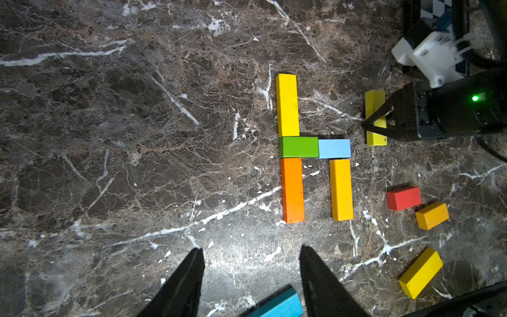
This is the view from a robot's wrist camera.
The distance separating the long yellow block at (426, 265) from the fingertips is 0.409 m.
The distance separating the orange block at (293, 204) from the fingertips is 0.179 m.
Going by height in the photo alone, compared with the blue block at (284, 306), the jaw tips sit higher.
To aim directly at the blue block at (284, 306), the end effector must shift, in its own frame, down.
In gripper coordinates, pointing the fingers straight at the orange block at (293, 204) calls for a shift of 0.064 m right and 0.091 m down.
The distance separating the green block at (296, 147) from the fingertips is 0.197 m.
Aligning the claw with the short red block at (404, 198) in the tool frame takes 0.273 m right and 0.120 m down.
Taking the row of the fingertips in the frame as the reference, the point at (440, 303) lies below it.
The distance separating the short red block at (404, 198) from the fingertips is 0.351 m.
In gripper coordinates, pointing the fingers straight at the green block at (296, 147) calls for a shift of 0.071 m right and 0.024 m down.
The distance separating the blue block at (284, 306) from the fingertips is 0.218 m.
